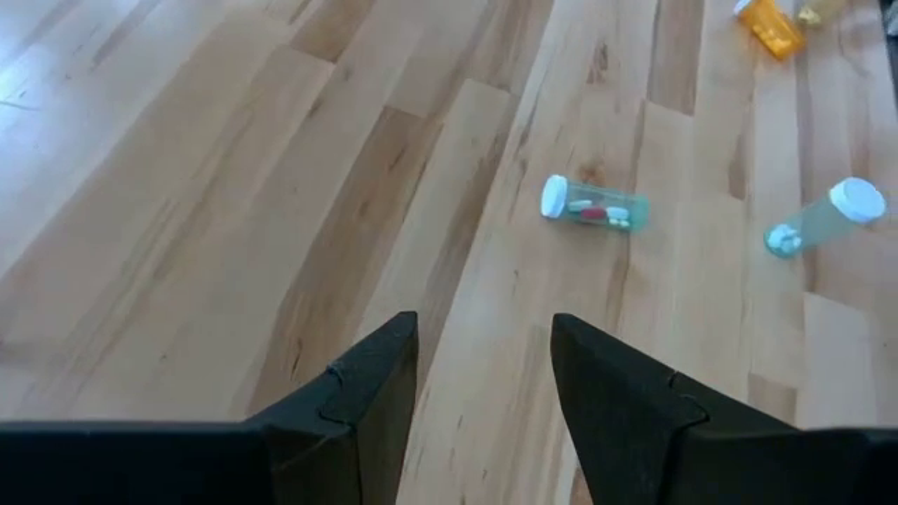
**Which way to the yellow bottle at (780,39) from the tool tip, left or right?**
Confirmed: right.

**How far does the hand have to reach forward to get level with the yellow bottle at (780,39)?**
0.337 m forward.

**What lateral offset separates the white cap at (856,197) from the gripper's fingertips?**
I'd say 0.207 m to the right.

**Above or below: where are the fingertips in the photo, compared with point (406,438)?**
In the photo, the fingertips are above point (406,438).

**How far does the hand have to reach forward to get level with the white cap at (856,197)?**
0.143 m along the approach axis.

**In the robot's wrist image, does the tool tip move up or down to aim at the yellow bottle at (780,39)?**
Up, in the camera frame.

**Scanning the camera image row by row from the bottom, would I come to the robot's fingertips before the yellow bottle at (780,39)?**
Yes.

